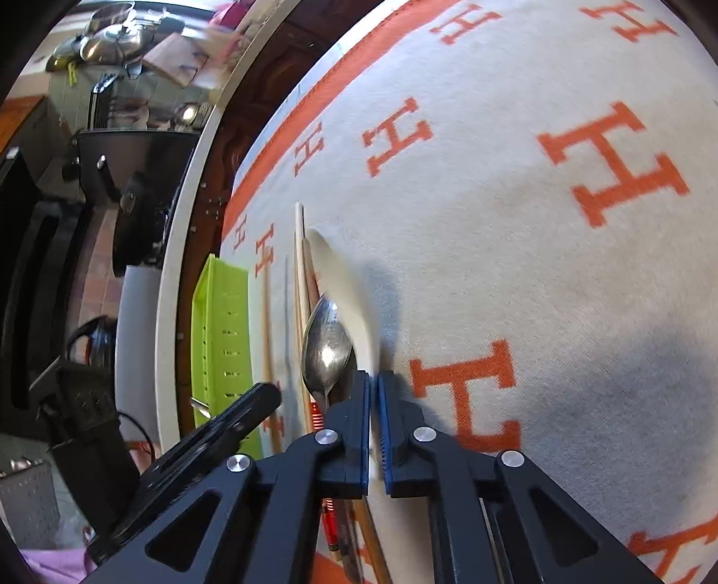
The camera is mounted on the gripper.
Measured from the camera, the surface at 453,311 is 3.8 inches away.
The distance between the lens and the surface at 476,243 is 3.7 inches.
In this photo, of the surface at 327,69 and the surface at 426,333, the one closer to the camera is the surface at 426,333.
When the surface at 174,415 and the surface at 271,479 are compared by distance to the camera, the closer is the surface at 271,479.
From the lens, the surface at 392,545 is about 3.7 inches away.
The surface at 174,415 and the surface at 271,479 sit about 17.9 inches from each other.
